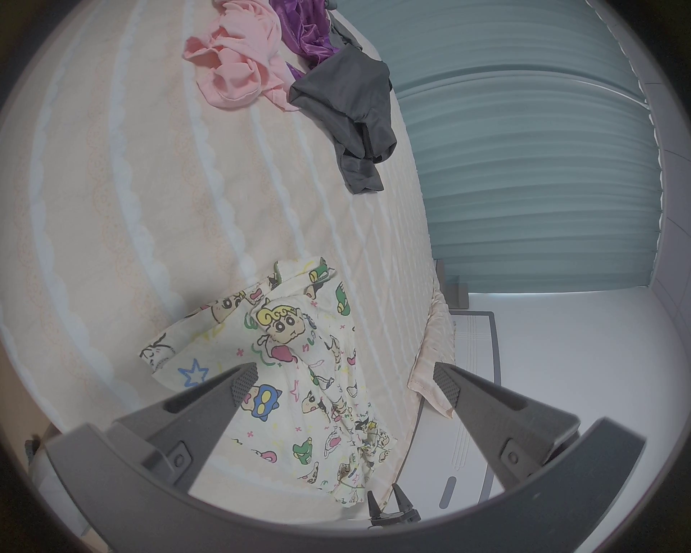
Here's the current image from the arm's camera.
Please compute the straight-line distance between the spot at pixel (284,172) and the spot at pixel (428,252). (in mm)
1086 millimeters
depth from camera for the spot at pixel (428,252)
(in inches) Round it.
44 inches
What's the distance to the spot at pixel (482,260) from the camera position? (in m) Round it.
1.39 meters
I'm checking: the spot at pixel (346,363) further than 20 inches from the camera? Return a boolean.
False
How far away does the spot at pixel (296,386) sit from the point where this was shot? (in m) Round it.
0.20 meters
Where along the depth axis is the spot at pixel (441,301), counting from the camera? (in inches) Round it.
42 inches
